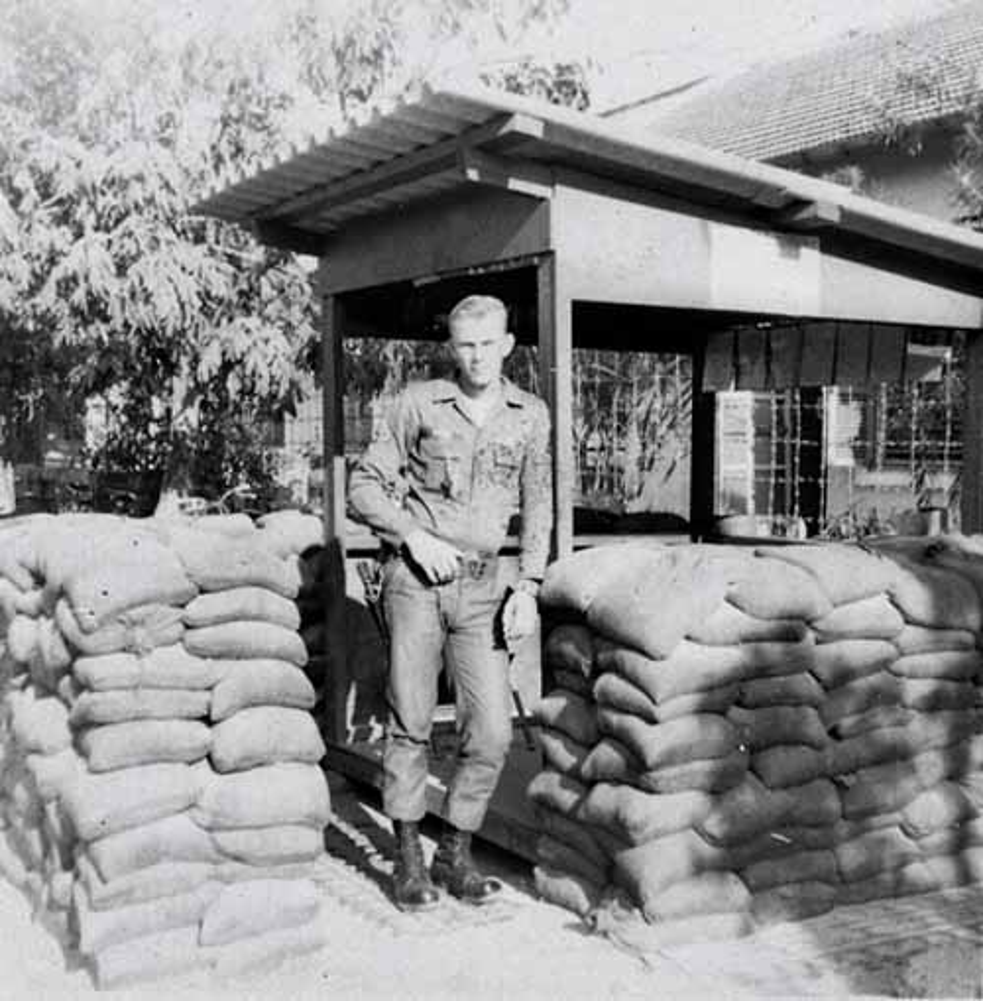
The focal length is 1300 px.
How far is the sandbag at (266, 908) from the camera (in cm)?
404.9
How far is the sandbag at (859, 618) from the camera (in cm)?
452.0
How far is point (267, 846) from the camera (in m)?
4.098
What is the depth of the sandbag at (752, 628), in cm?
423.0
